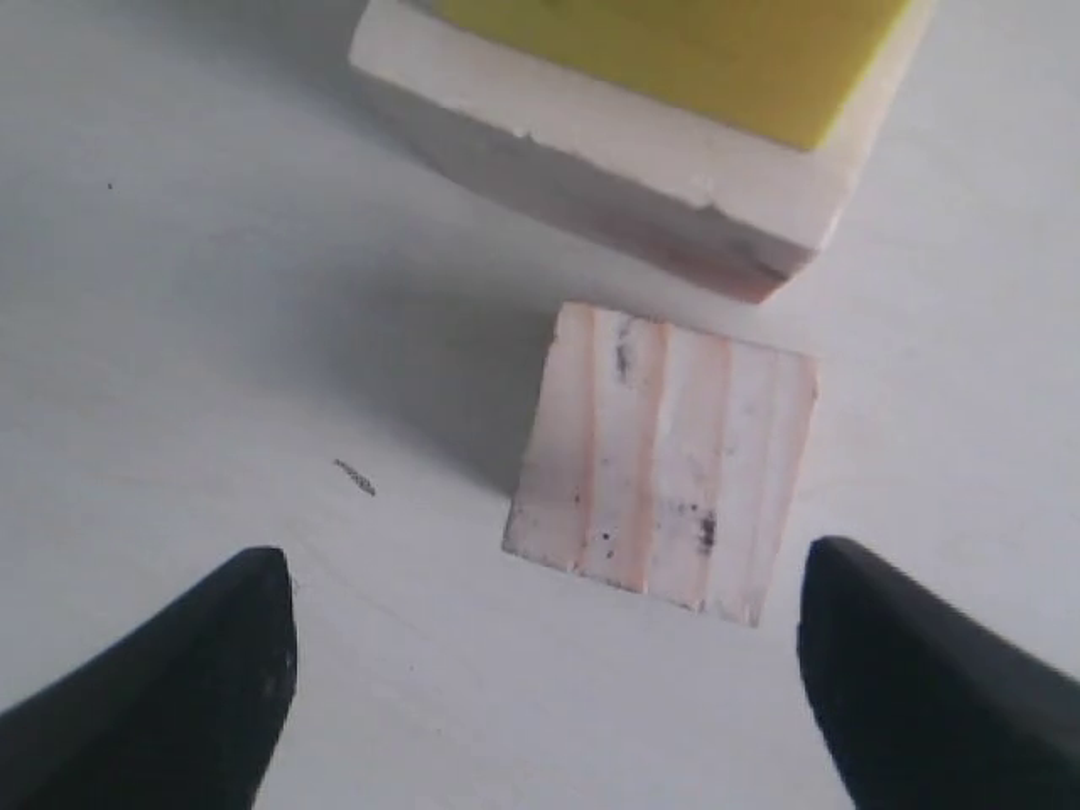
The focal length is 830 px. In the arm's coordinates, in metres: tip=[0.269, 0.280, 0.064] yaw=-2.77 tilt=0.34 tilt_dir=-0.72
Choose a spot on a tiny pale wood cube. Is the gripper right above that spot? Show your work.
Tiny pale wood cube: at (665, 446)
Spot straight below the gripper: (573, 543)
Offset right in the image ≈ 0.016 m
Offset up in the image ≈ 0.019 m
Image right, in the arm's axes = (cos(yaw), sin(yaw)) = (cos(-2.77), sin(-2.77)) = (-0.932, -0.363)
Image up, in the arm's axes = (-sin(yaw), cos(yaw)) = (0.363, -0.932)
Move = offset right · image right + offset up · image up = 0.016 · (-0.932, -0.363) + 0.019 · (0.363, -0.932) = (-0.008, -0.024) m
Target = tip + move = (0.269, 0.280) + (-0.008, -0.024) = (0.261, 0.256) m
Length of the move = √((-0.008)² + (-0.024)²) = 0.025 m
Lined up (within 0.02 m)? 0.025 ≥ 0.02, so no
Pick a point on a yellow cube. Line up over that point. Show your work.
Yellow cube: at (770, 68)
Spot straight below the gripper: (573, 543)
Offset right in the image ≈ 0.026 m
Offset up in the image ≈ 0.072 m
Image right, in the arm's axes = (cos(yaw), sin(yaw)) = (cos(-2.77), sin(-2.77)) = (-0.932, -0.363)
Image up, in the arm's axes = (-sin(yaw), cos(yaw)) = (0.363, -0.932)
Move = offset right · image right + offset up · image up = 0.026 · (-0.932, -0.363) + 0.072 · (0.363, -0.932) = (0.002, -0.077) m
Target = tip + move = (0.269, 0.280) + (0.002, -0.077) = (0.271, 0.203) m
Length of the move = √(0.002² + (-0.077)²) = 0.077 m
Lined up already (within 0.02 m)? 0.077 ≥ 0.02, so no
